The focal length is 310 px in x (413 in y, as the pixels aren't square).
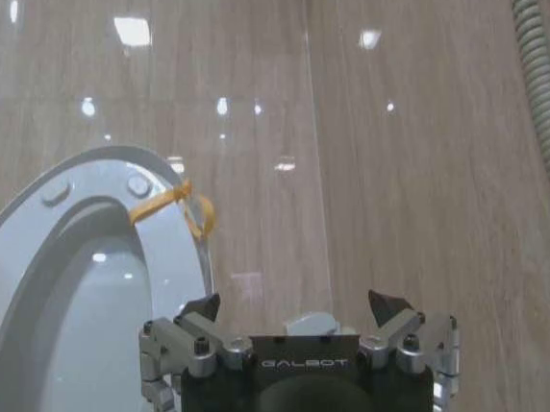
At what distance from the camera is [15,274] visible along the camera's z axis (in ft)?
1.462

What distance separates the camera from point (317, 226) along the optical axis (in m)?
0.783

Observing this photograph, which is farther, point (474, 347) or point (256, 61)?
point (256, 61)

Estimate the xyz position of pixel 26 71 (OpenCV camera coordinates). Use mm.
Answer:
(-660, -268, 827)

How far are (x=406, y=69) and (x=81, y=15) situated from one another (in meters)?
0.914

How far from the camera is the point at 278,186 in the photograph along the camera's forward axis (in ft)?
2.659

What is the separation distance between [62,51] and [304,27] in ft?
2.271

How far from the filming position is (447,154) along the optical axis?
0.327 metres

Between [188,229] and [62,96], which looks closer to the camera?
[188,229]

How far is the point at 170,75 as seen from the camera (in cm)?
88.1

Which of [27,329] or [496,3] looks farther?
[27,329]

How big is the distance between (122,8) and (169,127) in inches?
12.95

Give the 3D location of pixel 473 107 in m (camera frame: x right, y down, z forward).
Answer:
(0.191, -0.072, 0.289)

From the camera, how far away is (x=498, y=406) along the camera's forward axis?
265 millimetres

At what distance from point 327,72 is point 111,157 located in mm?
492

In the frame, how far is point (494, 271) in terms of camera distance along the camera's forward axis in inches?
10.57

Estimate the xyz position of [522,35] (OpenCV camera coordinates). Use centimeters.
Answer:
(19.8, -10.3, 23.8)

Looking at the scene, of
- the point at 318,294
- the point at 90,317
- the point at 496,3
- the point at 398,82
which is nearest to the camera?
the point at 496,3

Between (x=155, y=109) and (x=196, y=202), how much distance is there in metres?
0.433

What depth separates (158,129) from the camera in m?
0.834

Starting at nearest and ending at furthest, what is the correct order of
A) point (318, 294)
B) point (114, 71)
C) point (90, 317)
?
point (90, 317), point (318, 294), point (114, 71)

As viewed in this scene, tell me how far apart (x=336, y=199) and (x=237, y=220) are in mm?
251

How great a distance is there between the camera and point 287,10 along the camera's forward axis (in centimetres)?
97.9
